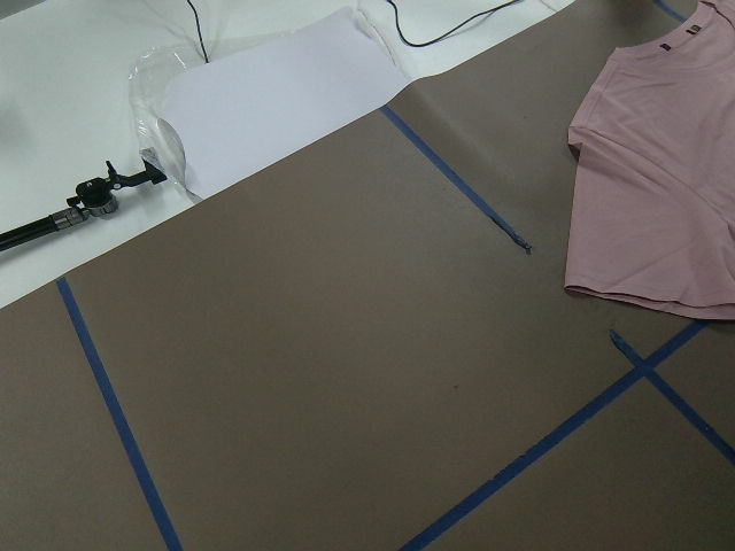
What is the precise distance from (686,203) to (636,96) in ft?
0.514

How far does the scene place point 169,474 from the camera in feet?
1.464

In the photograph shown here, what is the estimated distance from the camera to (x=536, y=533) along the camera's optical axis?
0.410 m

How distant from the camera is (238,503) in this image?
1.421 feet

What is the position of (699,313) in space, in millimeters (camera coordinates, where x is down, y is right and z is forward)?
(32, 305, 489)

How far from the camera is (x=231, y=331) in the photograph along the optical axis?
1.668ft

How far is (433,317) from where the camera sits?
50.3 centimetres

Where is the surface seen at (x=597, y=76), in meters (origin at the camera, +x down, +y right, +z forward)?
(-0.245, 0.277, 0.644)

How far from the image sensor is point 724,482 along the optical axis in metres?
0.419

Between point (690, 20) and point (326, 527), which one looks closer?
point (326, 527)

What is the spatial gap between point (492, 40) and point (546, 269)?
0.497 metres

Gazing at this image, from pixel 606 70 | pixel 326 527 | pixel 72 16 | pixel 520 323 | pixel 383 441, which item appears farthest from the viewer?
pixel 72 16

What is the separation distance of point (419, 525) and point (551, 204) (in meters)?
0.340

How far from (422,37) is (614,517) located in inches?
29.08

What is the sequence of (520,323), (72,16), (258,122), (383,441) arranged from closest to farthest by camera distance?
(383,441) < (520,323) < (258,122) < (72,16)

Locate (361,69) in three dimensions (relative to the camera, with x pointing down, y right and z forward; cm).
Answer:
(-31.7, -1.0, 80.9)

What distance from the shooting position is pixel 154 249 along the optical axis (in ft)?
1.835

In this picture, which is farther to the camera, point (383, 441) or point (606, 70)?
point (606, 70)

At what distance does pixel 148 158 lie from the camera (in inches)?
27.95

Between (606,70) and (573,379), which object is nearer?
(573,379)

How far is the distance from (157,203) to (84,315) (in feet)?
0.763

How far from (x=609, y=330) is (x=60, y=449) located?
0.497m

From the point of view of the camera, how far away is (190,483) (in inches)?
17.42
